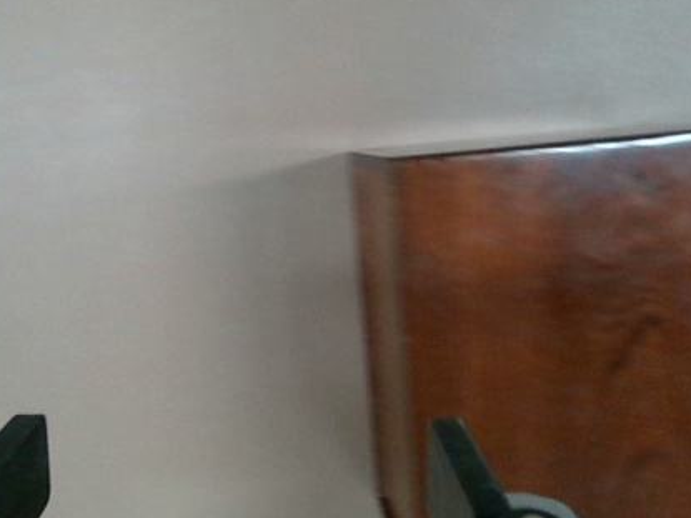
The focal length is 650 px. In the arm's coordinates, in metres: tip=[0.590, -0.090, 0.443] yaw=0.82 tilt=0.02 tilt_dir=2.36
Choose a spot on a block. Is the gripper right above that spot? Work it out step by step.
Block: pixel (590, 300)
Spot straight below the gripper: (268, 241)
Gap right in the image ≈ 0.206 m
Gap up in the image ≈ -0.016 m
Image right, in the arm's axes = (cos(yaw), sin(yaw)) = (cos(0.82), sin(0.82)) = (0.682, 0.731)
Image up, in the arm's axes = (-sin(yaw), cos(yaw)) = (-0.731, 0.682)
Move = gap right × image right + gap up × image up = 0.206 × (0.682, 0.731) + (-0.016) × (-0.731, 0.682) = (0.152, 0.140) m
Goal = tip + move = (0.590, -0.090) + (0.152, 0.140) = (0.742, 0.050) m
Length of the move = √(0.152² + 0.140²) = 0.207 m
Lined up (within 0.02 m)? 0.207 ≥ 0.02, so no
